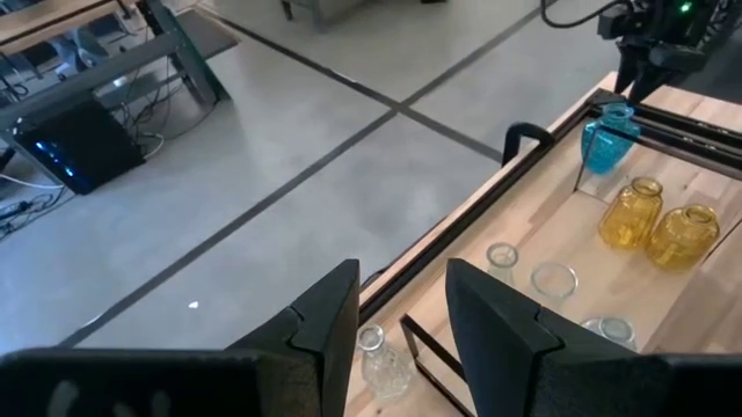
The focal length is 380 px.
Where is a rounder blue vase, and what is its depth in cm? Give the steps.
Location: (611, 146)
Edges: (592, 120), (625, 153)
Apparent size = sqrt((625 - 592)^2 + (153 - 120)^2) = 47 px
Actual size: about 8.3 cm
Depth = focal length * actual size / apparent size = 380 * 8.3 / 47 = 67.1 cm
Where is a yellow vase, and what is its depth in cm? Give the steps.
Location: (624, 229)
Edges: (616, 247), (650, 178)
Apparent size = sqrt((650 - 616)^2 + (247 - 178)^2) = 77 px
Actual size: about 11.2 cm
Depth = focal length * actual size / apparent size = 380 * 11.2 / 77 = 55.3 cm
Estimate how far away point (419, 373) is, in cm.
53.5
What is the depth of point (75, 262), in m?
2.062
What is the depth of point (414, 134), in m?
2.243
